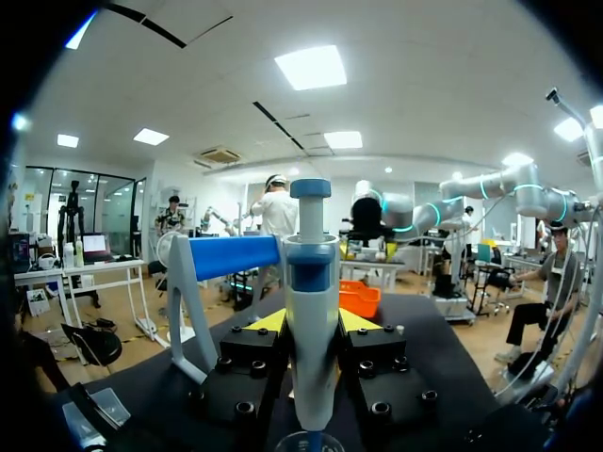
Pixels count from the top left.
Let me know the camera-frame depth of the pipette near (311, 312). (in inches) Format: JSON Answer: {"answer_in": 3.6}
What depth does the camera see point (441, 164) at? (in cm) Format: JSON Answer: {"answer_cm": 339.5}
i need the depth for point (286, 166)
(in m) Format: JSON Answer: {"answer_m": 4.527}
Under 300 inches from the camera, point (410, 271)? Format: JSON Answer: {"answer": true}
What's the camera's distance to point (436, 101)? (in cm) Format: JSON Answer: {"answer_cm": 164.8}
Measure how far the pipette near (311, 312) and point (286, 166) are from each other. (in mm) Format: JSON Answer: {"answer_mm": 4780}
